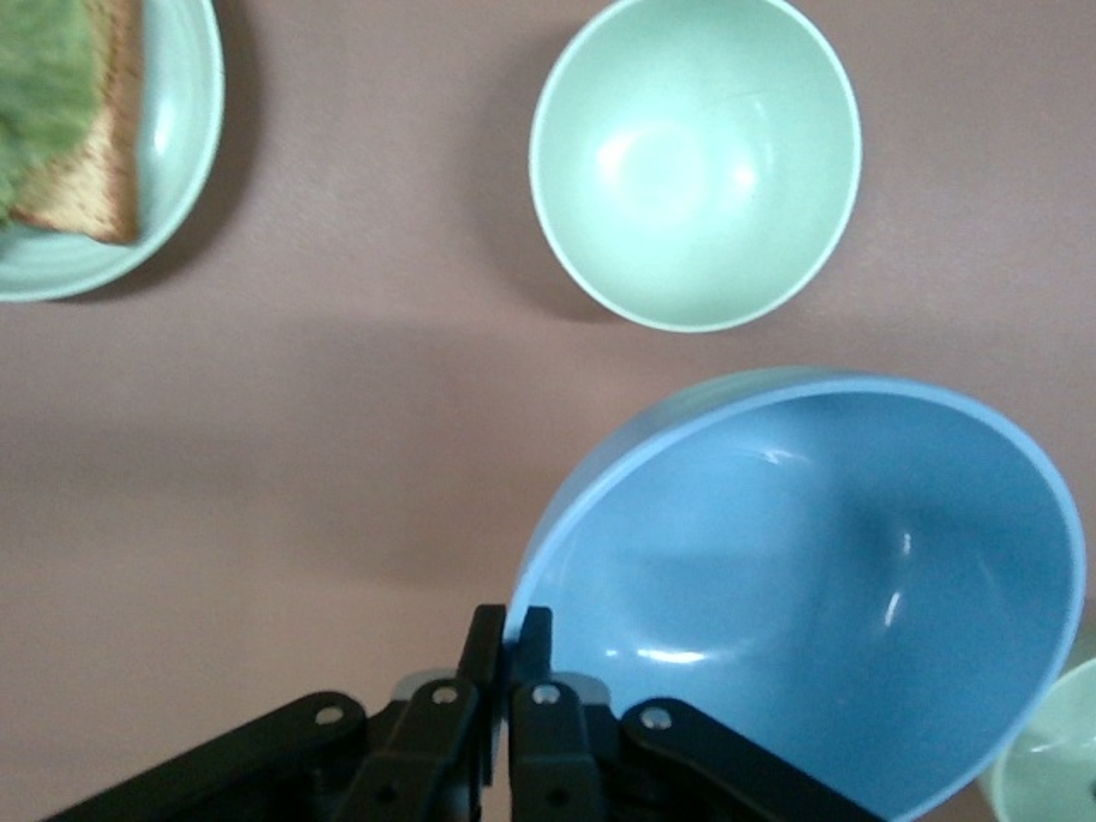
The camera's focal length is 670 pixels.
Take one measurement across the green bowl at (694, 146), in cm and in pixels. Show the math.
Real size: about 13.6 cm
Edges: (530, 166), (860, 166)
Apparent size = 860 - 530 = 330 px
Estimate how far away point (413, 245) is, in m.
0.32
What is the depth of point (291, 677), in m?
0.37
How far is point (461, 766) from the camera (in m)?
0.10
